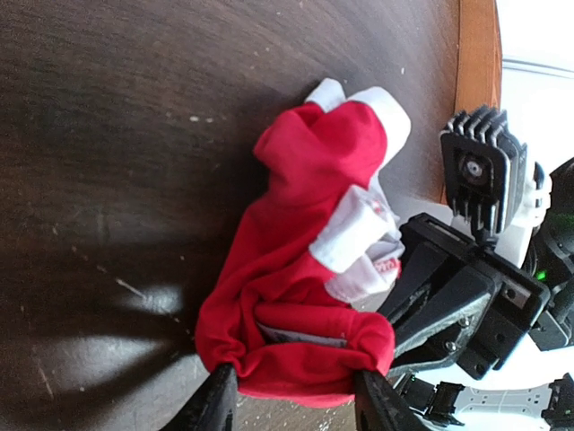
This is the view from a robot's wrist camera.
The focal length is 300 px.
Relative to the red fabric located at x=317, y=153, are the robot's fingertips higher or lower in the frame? lower
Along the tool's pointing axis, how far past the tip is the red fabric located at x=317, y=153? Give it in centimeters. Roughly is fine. 3
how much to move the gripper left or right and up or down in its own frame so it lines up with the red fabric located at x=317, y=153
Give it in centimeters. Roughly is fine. 1 right and 7 up
